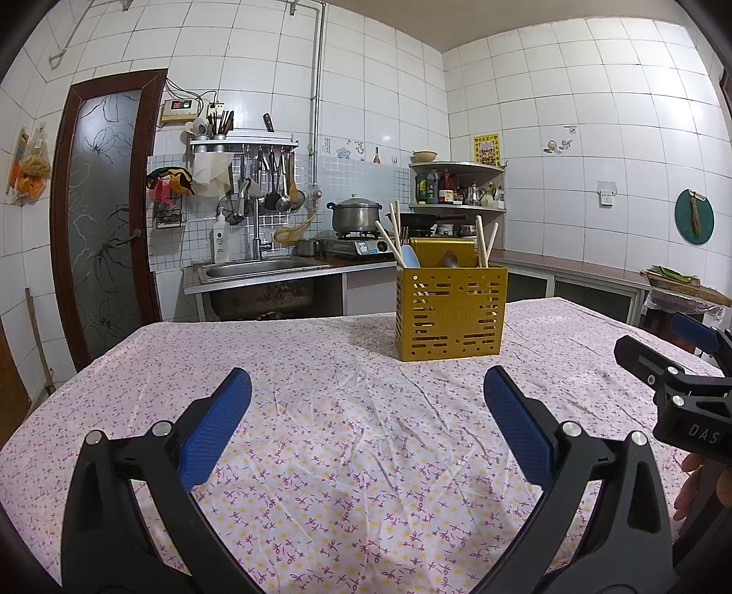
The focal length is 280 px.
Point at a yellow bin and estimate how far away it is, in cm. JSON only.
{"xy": [451, 312], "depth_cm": 36.6}
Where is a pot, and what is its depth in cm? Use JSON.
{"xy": [357, 213], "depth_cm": 133.8}
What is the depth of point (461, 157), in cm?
214.7
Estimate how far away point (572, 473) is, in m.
0.043
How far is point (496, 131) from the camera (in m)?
1.814
